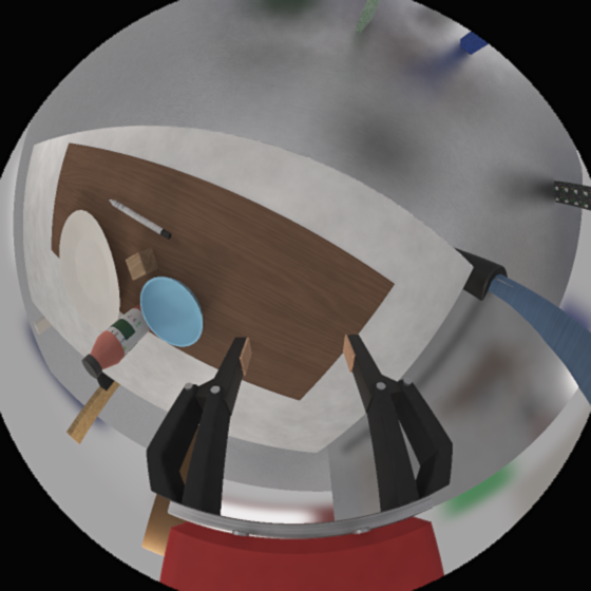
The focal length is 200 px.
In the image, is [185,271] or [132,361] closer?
[185,271]

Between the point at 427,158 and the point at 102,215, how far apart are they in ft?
4.059

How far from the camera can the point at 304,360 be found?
289 millimetres

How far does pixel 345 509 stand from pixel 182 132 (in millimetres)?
773

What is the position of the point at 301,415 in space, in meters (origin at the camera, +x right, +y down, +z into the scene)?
(0.012, 0.245, 0.353)

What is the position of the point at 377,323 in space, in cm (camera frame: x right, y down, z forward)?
(11.7, 4.0, 26.5)

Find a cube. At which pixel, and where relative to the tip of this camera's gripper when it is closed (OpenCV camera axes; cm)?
(141,264), offset (-19.7, -7.3, 6.6)

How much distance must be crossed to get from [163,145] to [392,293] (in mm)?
372

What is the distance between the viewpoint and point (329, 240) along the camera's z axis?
220 millimetres

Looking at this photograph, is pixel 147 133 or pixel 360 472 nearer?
pixel 147 133

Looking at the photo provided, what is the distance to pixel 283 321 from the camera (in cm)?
26.2

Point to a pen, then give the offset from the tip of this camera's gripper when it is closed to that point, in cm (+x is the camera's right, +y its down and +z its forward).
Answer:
(141,220), offset (-20.7, -13.5, 6.4)

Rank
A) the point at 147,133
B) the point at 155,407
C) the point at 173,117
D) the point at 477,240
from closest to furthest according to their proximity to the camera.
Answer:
the point at 147,133 < the point at 173,117 < the point at 477,240 < the point at 155,407

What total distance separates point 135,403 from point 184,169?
2.590 meters

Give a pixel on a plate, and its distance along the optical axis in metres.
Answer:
(89, 270), 0.222 metres

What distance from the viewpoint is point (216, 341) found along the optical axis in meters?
0.276

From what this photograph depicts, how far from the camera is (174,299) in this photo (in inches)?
9.63

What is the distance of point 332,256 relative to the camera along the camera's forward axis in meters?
0.227

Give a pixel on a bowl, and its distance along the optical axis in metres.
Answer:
(171, 311), 0.253 metres

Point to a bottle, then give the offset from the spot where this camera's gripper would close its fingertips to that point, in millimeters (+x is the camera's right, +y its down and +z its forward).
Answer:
(116, 342), offset (-234, 27, 47)

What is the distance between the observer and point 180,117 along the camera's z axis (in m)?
0.585

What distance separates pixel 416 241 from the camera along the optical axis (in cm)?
21.8
